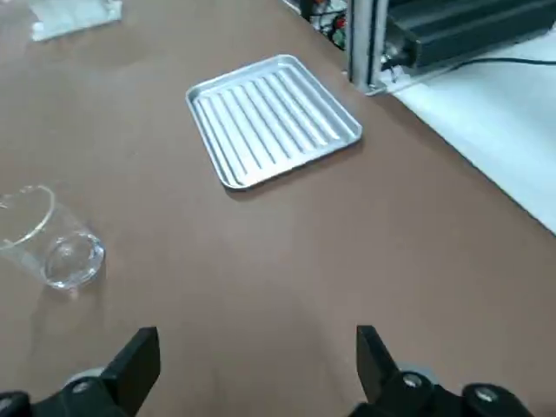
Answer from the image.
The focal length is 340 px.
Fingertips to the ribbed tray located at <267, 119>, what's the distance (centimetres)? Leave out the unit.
39.0

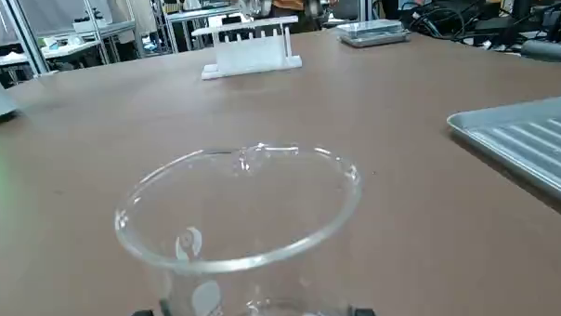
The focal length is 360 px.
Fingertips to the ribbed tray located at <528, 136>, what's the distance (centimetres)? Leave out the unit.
32.5

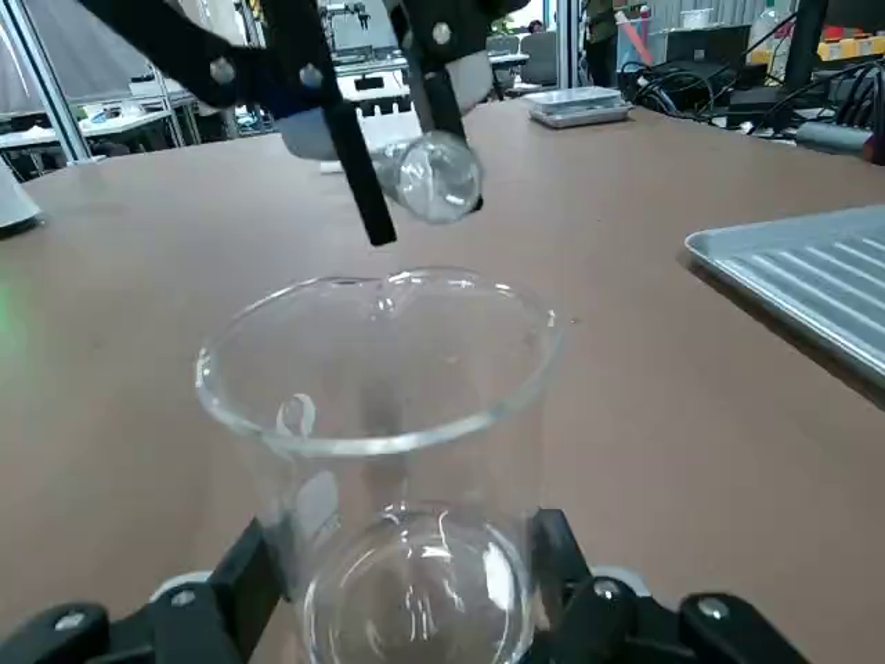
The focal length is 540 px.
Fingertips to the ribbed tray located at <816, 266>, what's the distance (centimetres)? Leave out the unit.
32.0

